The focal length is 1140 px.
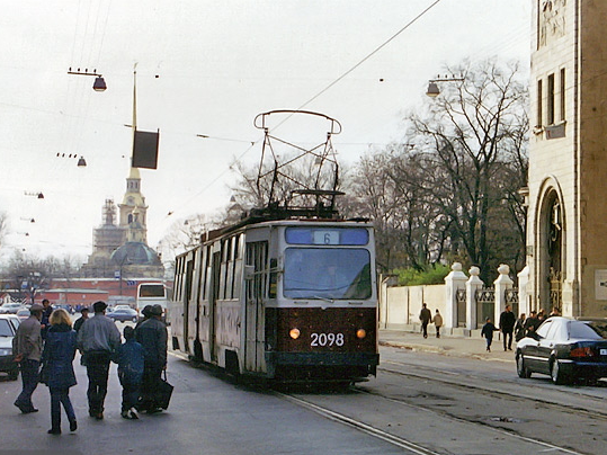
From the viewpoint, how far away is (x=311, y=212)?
2205 centimetres

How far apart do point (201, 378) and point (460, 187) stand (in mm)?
42704

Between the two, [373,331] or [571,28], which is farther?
[571,28]

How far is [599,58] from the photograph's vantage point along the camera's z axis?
41.7 metres

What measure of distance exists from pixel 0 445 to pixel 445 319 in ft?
154

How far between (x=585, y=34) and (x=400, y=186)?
27.6 m

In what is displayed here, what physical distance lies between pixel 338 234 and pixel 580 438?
7.86 metres

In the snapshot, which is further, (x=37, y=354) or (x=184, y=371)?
(x=184, y=371)

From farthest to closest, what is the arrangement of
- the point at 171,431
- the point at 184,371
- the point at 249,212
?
the point at 184,371, the point at 249,212, the point at 171,431

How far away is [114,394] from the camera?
20668 millimetres

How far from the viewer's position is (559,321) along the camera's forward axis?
2412cm

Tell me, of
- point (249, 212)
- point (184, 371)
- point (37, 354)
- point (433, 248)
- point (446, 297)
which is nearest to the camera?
point (37, 354)

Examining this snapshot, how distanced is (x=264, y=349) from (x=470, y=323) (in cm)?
3620

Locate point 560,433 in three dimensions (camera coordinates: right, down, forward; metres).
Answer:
(3.03, 2.43, 13.46)

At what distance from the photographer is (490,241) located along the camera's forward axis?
71.3 metres

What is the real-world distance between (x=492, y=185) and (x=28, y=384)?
51.9 meters

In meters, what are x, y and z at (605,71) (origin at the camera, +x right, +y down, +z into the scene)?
(11.10, -5.74, 41.82)

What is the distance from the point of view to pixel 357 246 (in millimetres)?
20089

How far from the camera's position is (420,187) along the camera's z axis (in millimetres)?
65688

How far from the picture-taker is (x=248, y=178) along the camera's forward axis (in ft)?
255

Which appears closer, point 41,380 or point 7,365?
point 41,380

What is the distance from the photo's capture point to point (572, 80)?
1662 inches

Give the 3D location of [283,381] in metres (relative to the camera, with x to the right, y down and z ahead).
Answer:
(-0.38, 2.89, 21.47)
